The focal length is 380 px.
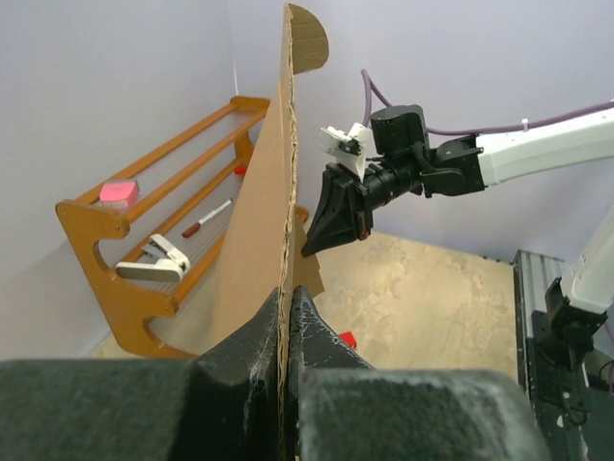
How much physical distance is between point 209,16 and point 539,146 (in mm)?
686

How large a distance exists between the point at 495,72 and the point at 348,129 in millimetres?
320

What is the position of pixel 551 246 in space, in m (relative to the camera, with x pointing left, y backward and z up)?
(-0.565, -0.850, -0.038)

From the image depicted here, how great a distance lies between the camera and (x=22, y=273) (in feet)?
1.760

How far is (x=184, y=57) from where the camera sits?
0.742 metres

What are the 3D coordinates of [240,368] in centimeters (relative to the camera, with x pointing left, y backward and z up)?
(1.3, -7.2, -2.7)

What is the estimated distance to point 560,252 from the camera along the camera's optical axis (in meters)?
0.849

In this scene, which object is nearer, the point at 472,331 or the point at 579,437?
the point at 579,437

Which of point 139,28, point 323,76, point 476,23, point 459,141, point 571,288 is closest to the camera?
point 459,141

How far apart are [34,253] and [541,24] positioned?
89.8cm

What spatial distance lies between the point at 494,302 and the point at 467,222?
21.4 cm

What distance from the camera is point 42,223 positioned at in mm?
547

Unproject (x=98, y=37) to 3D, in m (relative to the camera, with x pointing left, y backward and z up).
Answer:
(0.315, -0.568, 0.292)

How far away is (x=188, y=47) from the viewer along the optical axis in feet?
2.454

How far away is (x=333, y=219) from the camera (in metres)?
0.514

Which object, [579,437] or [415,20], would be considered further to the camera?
[415,20]

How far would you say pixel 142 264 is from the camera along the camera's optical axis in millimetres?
576

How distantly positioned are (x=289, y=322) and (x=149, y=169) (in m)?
0.577

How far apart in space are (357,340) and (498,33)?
0.613 m

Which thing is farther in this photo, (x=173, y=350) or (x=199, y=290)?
(x=199, y=290)

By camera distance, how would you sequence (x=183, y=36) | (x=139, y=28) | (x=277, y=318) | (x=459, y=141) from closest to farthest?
1. (x=277, y=318)
2. (x=459, y=141)
3. (x=139, y=28)
4. (x=183, y=36)

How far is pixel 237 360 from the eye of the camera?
77mm

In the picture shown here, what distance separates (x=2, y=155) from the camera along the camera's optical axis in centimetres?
48.1
